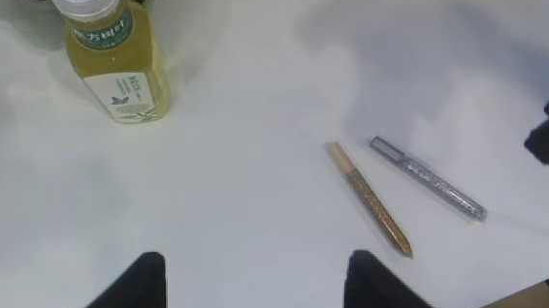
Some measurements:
(1) How far laterally do the gripper fingers have to travel to be aligned with the silver glitter glue pen?
Solution: 184 mm to the right.
(2) Lining up with the bottle — what's the left/right and up/down move for the gripper?
Solution: The move is 95 mm to the left and 25 mm up.
